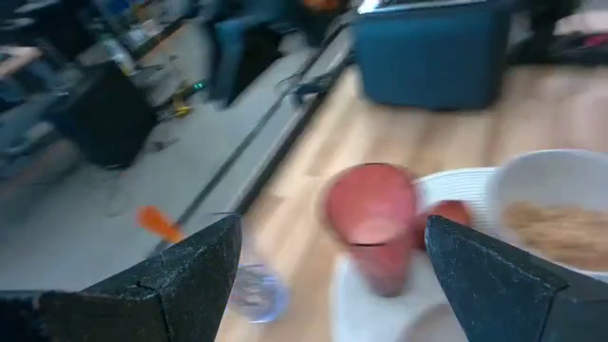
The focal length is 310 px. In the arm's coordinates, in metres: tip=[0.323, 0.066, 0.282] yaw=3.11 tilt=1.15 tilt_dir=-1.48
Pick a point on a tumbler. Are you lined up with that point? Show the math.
Tumbler: pixel (373, 223)
Spot straight below the gripper: below the picture
Offset right in the picture: about 0.013 m
Offset up in the picture: about 0.126 m
Picture right, in the arm's axes = (cos(yaw), sin(yaw)) = (cos(3.11), sin(3.11)) = (-1.000, 0.032)
Picture up, in the arm's axes = (-sin(yaw), cos(yaw)) = (-0.032, -1.000)
Move = offset right * picture right + offset up * picture up = 0.013 * (-1.000, 0.032) + 0.126 * (-0.032, -1.000) = (-0.017, -0.126) m
New position = tip + move = (0.323, 0.066) + (-0.017, -0.126) = (0.306, -0.060) m
Distance to move = sqrt((-0.017)^2 + (-0.126)^2) = 0.127 m
Lined up (within 0.02 m)? 0.127 >= 0.02, so no
